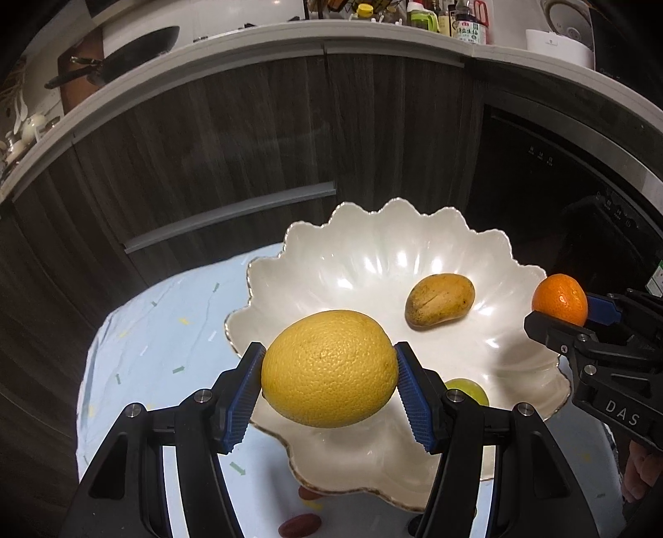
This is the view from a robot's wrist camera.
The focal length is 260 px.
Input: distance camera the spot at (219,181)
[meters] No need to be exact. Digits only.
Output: 0.50
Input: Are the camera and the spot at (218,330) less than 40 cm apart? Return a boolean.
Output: True
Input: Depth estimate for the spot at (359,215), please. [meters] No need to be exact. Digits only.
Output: 0.28
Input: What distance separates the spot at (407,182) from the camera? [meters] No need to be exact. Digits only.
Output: 0.62
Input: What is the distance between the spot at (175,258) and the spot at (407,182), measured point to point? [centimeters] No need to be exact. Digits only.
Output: 65
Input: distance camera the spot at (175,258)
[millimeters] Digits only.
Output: 591
